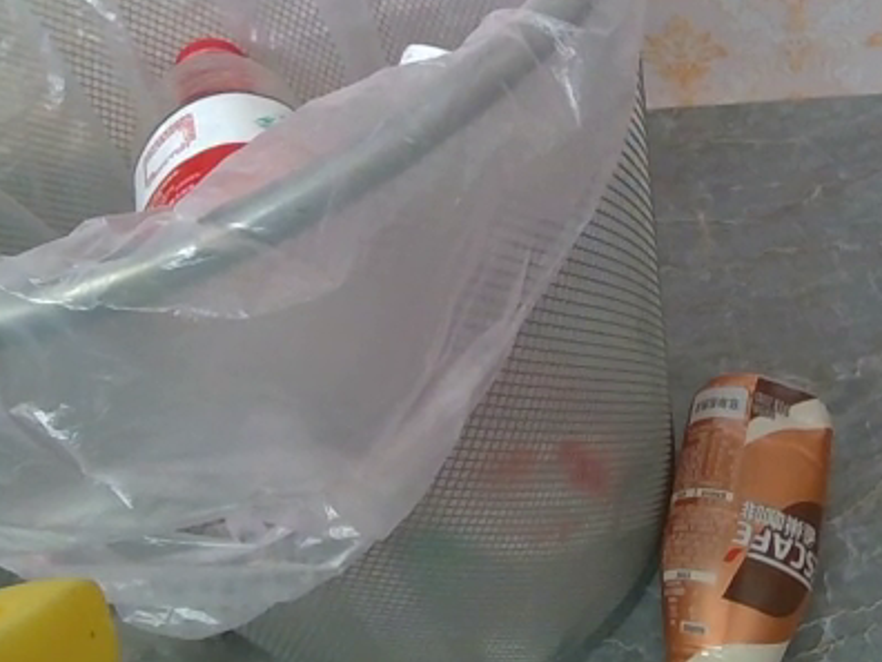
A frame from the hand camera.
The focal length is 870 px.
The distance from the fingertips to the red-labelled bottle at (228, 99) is 0.226m.
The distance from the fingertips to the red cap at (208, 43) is 0.320m.
